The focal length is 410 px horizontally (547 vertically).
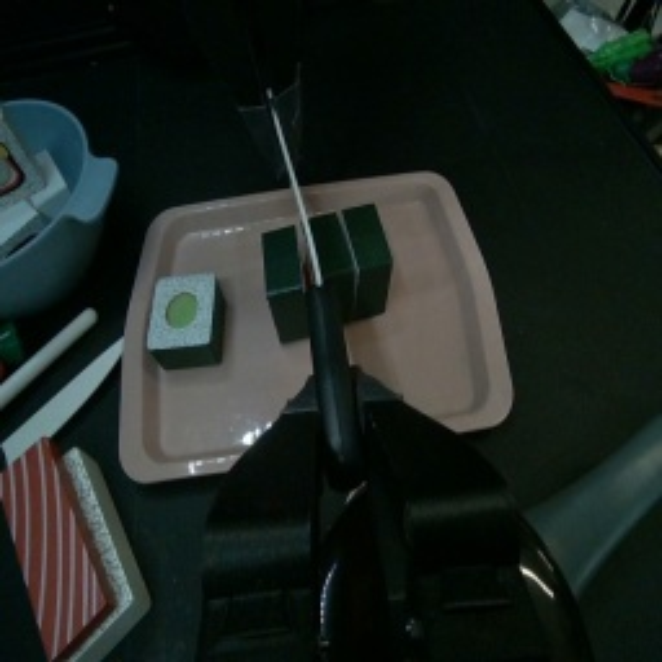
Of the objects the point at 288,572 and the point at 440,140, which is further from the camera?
the point at 440,140

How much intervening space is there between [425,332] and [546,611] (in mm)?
131

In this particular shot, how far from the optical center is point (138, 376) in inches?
9.47

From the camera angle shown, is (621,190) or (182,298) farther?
(621,190)

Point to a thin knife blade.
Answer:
(298, 202)

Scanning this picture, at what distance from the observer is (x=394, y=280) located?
272 mm

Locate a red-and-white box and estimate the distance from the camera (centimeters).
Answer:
(68, 531), 18.5 centimeters

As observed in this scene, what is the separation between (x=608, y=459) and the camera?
0.20 metres

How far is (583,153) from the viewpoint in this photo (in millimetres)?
319

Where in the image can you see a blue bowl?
[53, 156]

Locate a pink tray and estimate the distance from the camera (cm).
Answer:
[427, 389], 23.9 cm

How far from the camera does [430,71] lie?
37.0 cm

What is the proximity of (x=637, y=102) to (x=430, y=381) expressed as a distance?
1.831ft

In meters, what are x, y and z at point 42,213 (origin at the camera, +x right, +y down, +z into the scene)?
(-0.189, -0.059, 0.262)

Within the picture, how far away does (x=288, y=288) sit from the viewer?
0.732 ft

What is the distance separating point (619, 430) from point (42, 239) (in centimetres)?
34.0

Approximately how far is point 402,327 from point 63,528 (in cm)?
19.6

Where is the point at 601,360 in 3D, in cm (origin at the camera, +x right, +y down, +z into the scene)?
(16.5, 1.2, 24.6)

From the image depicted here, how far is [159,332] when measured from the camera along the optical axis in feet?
0.78

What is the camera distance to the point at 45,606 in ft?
0.57

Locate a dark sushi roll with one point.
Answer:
[332,259]

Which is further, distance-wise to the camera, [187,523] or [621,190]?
[621,190]
